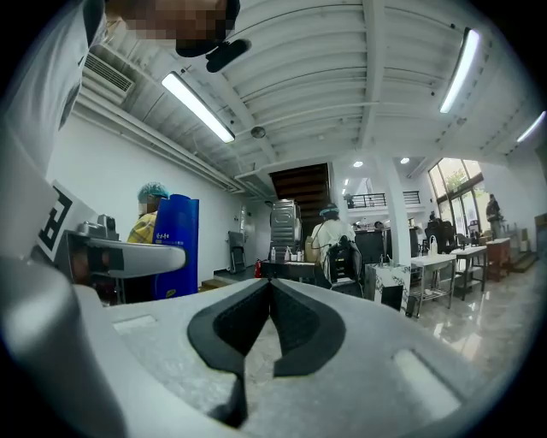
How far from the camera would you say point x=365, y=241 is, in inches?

69.6 in

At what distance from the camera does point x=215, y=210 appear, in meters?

3.100 m

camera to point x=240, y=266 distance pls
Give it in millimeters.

3311 mm

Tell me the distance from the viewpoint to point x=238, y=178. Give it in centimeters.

293.8 cm

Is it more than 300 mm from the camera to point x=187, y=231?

no

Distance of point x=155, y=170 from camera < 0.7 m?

no

